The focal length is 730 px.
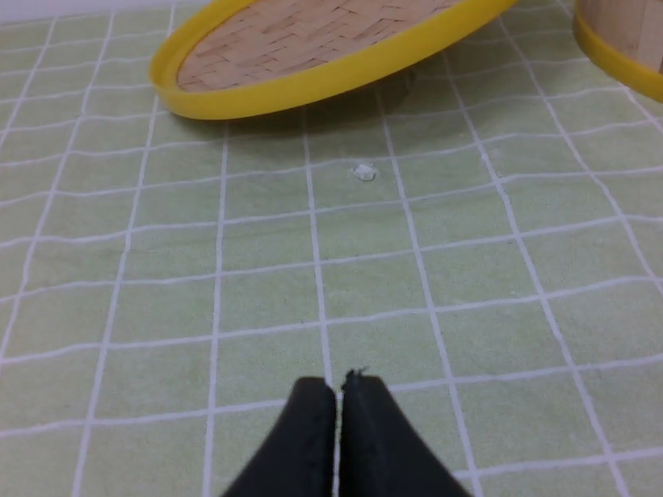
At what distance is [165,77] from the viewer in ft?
1.411

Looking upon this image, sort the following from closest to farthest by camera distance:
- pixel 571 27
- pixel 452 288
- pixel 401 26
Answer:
pixel 452 288
pixel 401 26
pixel 571 27

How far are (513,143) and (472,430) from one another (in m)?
0.186

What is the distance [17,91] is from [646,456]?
1.396 ft

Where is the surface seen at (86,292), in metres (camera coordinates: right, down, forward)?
(-0.113, 0.020, 0.334)

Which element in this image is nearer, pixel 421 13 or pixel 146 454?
pixel 146 454

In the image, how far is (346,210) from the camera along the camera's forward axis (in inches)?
14.34

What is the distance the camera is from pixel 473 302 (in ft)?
1.026

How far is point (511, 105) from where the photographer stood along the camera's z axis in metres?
0.424

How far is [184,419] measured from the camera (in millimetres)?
278

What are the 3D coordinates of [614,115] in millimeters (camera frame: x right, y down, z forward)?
(156, -74, 408)

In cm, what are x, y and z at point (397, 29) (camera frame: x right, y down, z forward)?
(3.7, -12.1, 40.4)

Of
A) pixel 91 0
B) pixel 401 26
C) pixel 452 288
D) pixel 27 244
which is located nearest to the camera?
pixel 452 288

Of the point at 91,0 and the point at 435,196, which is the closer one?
the point at 435,196

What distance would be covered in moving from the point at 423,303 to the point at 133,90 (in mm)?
261

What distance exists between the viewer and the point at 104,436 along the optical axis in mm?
275

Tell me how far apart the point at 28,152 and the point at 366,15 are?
8.49 inches

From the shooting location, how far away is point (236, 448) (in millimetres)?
267

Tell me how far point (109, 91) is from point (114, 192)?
0.365ft

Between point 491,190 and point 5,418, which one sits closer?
point 5,418

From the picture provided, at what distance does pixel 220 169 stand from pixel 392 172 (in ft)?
0.308

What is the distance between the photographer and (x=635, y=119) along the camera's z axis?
403mm

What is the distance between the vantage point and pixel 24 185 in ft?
1.310
